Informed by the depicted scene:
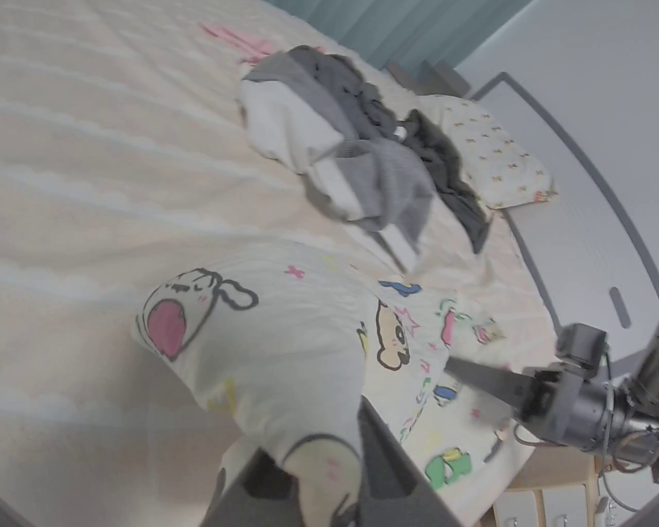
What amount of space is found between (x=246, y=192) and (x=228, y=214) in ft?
0.12

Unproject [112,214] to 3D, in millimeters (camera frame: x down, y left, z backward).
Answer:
(-36, 164, -165)

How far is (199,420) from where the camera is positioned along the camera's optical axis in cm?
14.1

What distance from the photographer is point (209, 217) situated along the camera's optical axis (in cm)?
21.6

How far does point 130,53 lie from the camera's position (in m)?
0.23

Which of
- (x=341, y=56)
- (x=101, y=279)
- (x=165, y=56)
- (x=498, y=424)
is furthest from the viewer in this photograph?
(x=341, y=56)

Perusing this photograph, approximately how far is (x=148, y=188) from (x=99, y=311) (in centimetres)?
11.0

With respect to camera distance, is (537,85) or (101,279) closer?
(101,279)

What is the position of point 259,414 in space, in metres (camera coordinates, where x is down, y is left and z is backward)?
(0.038, 0.018, -0.061)

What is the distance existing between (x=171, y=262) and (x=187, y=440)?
0.398 ft

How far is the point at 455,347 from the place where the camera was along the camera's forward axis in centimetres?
19.4

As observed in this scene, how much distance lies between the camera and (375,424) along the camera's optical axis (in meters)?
0.07

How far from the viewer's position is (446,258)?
0.44 m

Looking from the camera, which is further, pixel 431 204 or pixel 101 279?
pixel 431 204

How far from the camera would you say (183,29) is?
32.8 cm

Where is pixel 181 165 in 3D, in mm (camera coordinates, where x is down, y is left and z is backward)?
(-92, 139, -221)

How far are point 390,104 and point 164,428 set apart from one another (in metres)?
0.92

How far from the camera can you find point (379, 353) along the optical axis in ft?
0.35

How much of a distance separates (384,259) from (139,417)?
0.29 metres

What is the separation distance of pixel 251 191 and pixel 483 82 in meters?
1.67

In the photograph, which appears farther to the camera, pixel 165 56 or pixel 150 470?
pixel 165 56

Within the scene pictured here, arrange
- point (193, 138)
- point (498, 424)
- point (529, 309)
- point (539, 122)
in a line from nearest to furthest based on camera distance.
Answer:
point (498, 424) → point (193, 138) → point (529, 309) → point (539, 122)

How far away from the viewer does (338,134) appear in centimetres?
29.9
